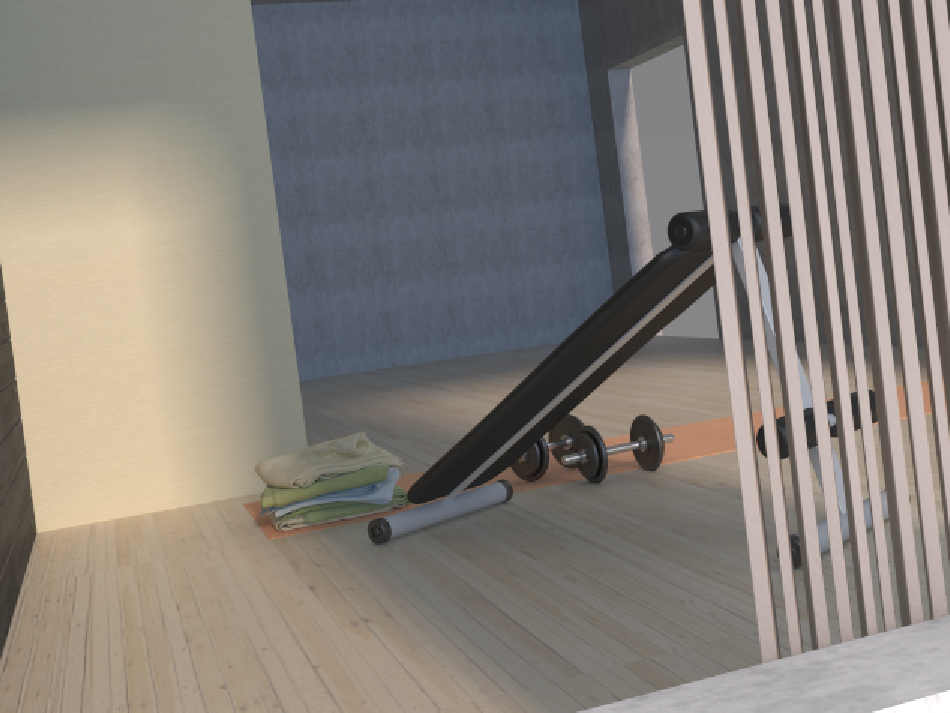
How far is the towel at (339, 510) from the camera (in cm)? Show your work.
Edge pixels: (272, 515), (405, 498)
Physical size ~ 40.6 cm
Size in the image = sqrt((405 - 272)**2 + (515 - 498)**2) = 134 px
Focal length ~ 1330 px
Distance = focal length * physical size / size in the image = 1330 * 40.6 / 134 = 403.0 cm
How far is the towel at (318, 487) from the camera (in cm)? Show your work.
Edge pixels: (260, 498), (386, 475)
Physical size ~ 38.4 cm
Size in the image = sqrt((386 - 260)**2 + (498 - 475)**2) = 128 px
Distance = focal length * physical size / size in the image = 1330 * 38.4 / 128 = 399.0 cm
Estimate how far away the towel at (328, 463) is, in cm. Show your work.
Edge pixels: (259, 476), (386, 450)
Physical size ~ 38.8 cm
Size in the image = sqrt((386 - 259)**2 + (476 - 450)**2) = 130 px
Distance = focal length * physical size / size in the image = 1330 * 38.8 / 130 = 397.0 cm
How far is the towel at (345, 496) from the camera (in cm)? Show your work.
Edge pixels: (273, 515), (399, 472)
Physical size ~ 39.9 cm
Size in the image = sqrt((399 - 273)**2 + (515 - 472)**2) = 133 px
Distance = focal length * physical size / size in the image = 1330 * 39.9 / 133 = 399.0 cm
